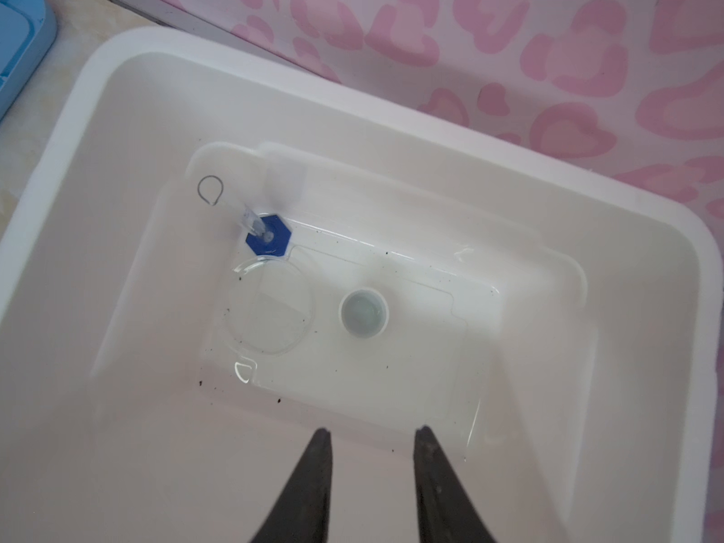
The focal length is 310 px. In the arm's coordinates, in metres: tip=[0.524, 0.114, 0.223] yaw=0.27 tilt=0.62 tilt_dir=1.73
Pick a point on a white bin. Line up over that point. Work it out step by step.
White bin: at (112, 432)
Where the gripper would land: (350, 360)
Offset right in the image ≈ -0.153 m
Offset up in the image ≈ -0.028 m
Image right, in the arm's axes = (cos(yaw), sin(yaw)) = (cos(0.27), sin(0.27)) = (0.964, 0.267)
Image up, in the arm's axes = (-sin(yaw), cos(yaw)) = (-0.267, 0.964)
Move = offset right × image right + offset up × image up = -0.153 × (0.964, 0.267) + (-0.028) × (-0.267, 0.964) = (-0.140, -0.068) m
New position = tip + move = (0.524, 0.114) + (-0.140, -0.068) = (0.384, 0.046) m
Length of the move = √((-0.140)² + (-0.068)²) = 0.156 m
Already lined up (within 0.02 m)? 0.156 ≥ 0.02, so no
